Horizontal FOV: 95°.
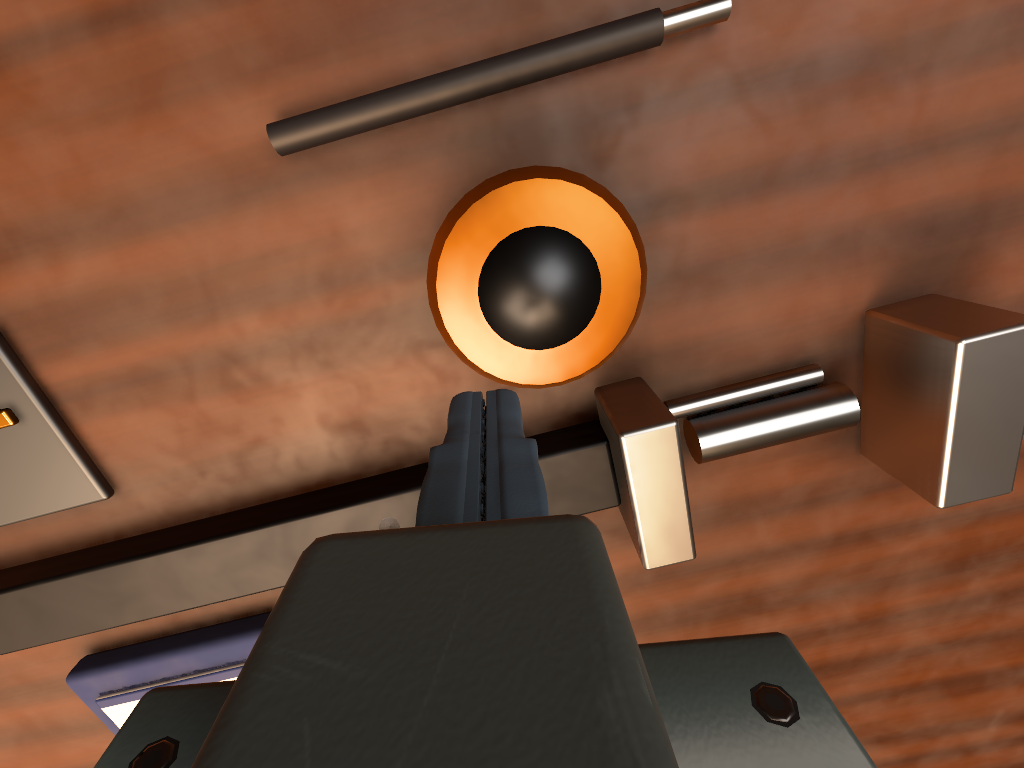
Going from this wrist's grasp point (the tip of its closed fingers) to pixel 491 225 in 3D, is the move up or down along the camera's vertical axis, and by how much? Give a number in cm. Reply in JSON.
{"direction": "up", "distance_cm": 7.5}

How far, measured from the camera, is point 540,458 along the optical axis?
0.263m

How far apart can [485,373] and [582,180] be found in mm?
94

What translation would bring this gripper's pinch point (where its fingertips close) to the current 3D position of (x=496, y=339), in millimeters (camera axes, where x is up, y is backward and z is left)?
(30, -42, -2)

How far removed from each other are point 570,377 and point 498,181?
9.1 cm

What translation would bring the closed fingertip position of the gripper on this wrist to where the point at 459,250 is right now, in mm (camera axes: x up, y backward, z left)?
(66, -27, 13)

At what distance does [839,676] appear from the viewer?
39.0 cm

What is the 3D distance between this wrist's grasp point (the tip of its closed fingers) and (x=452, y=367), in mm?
106

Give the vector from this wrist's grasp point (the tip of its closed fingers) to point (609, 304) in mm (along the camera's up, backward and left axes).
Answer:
(45, -38, -52)

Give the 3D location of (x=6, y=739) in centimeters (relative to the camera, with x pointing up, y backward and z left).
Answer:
(-28.3, -37.0, 40.2)

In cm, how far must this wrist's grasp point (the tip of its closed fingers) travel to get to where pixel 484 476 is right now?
5.1

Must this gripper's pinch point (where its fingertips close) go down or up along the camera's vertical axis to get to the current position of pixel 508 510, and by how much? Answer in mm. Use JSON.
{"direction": "down", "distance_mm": 17}

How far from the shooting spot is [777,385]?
0.271m

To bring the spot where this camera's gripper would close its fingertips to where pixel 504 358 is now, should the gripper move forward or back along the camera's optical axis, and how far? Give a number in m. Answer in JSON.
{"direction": "forward", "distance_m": 0.045}

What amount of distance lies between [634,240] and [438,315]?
3.59 inches

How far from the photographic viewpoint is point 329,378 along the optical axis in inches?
10.56

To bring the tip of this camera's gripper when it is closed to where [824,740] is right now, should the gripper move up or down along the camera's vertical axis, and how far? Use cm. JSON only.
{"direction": "down", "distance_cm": 2.6}

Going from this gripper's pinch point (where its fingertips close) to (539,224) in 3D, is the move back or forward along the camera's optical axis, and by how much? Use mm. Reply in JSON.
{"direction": "forward", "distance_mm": 24}

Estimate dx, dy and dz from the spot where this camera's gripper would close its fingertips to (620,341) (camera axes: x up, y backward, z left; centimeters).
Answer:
(3.0, -4.8, -6.0)

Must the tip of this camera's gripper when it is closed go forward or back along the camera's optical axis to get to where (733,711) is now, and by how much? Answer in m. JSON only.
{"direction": "back", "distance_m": 0.117}
